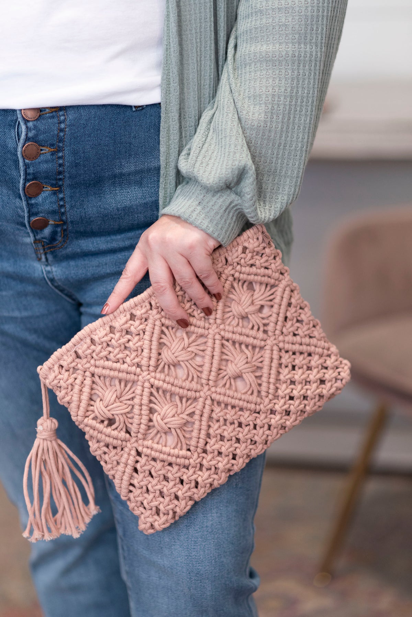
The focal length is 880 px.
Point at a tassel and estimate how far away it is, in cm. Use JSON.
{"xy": [55, 485], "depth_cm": 99.2}
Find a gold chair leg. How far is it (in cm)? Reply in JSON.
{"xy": [351, 493], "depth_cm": 166.3}
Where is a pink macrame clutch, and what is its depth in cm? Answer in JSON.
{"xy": [181, 392], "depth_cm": 91.3}
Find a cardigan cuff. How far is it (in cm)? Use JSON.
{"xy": [208, 210], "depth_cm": 86.4}
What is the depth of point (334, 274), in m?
1.66
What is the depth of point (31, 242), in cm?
93.8
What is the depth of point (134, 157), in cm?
91.1
